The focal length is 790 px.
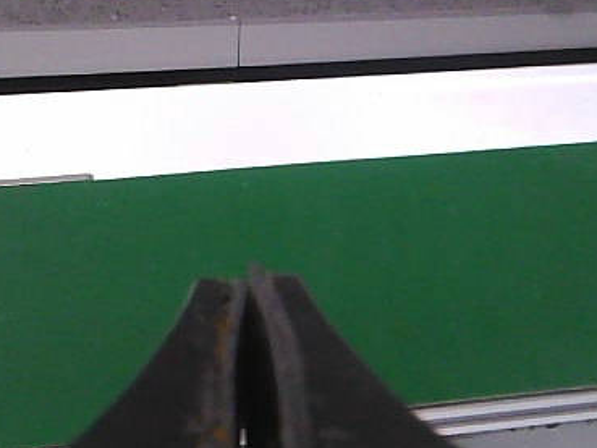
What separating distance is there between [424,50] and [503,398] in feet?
1.130

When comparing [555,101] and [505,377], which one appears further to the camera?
[555,101]

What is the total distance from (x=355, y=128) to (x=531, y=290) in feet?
0.724

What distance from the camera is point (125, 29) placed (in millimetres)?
553

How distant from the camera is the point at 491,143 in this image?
0.558 meters

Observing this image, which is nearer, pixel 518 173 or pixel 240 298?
pixel 240 298

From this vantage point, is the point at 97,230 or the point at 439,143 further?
the point at 439,143

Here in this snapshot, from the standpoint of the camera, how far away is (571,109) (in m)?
0.590

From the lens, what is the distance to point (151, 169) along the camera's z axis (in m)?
0.515

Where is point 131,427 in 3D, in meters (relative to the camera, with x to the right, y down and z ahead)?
(-0.016, 0.019, 0.076)

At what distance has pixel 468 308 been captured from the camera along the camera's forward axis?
0.361 m

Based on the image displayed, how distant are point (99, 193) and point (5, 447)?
5.50 inches

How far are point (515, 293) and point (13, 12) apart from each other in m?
0.371

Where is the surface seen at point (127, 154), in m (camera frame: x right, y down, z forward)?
(-0.115, -0.046, 0.524)

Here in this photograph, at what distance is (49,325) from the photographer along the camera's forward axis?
338 mm

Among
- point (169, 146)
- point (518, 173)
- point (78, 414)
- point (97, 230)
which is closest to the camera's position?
point (78, 414)

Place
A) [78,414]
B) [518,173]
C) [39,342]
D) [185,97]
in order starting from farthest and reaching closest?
[185,97] > [518,173] > [39,342] > [78,414]

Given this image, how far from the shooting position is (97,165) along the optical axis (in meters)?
0.514

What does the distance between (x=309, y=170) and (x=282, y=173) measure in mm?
15

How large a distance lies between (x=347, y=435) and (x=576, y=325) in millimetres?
305

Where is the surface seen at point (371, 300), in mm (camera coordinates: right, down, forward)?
(32, 33, 360)

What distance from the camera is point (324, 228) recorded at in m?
0.390

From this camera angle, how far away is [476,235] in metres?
0.393
